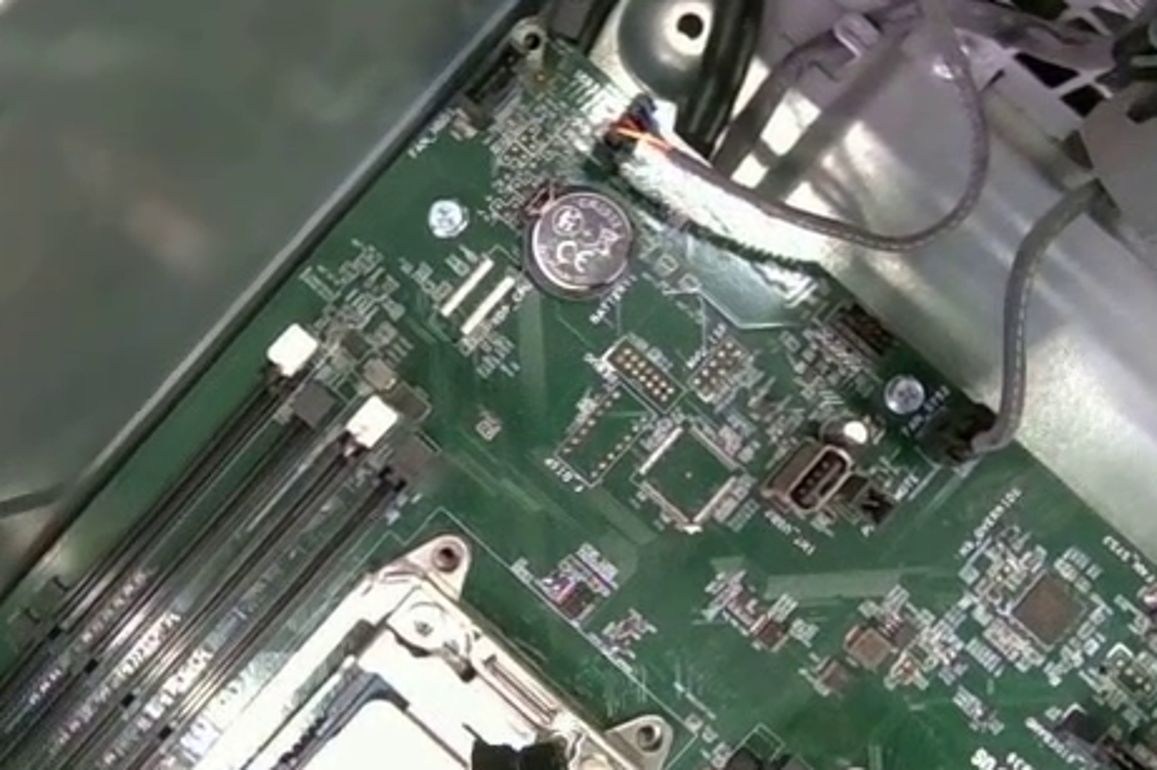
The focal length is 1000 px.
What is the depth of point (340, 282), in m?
0.206
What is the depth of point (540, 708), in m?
0.199
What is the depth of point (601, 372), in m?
0.205
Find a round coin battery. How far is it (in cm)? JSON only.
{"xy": [573, 234], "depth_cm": 19.9}
